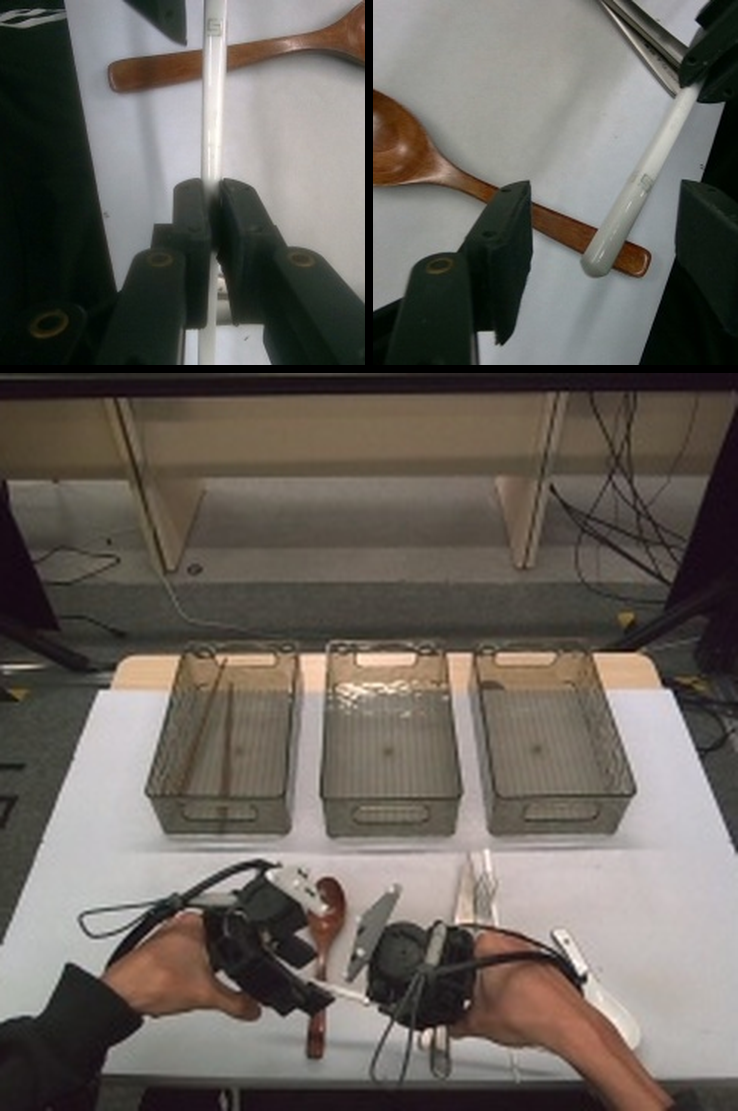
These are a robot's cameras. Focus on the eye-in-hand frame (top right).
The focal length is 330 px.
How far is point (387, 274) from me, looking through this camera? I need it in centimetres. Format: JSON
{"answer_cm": 15.4}
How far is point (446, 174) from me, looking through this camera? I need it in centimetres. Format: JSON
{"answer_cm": 15.3}
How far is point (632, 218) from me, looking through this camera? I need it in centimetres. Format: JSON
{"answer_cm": 9.7}
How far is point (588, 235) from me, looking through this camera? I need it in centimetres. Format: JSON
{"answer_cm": 16.4}
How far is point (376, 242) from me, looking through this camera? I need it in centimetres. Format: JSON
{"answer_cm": 15.5}
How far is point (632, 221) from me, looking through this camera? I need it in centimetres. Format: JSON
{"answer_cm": 9.7}
